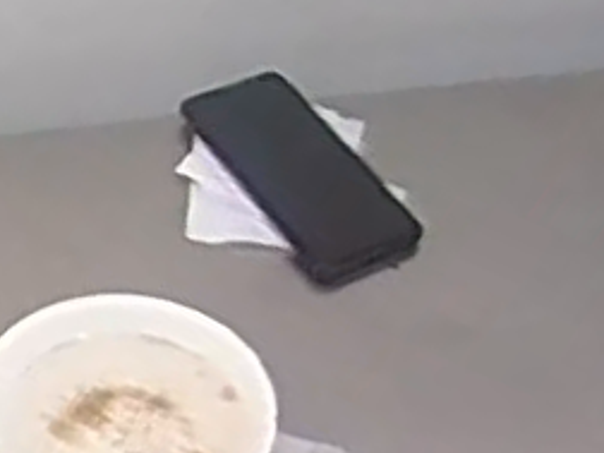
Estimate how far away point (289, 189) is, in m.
0.908
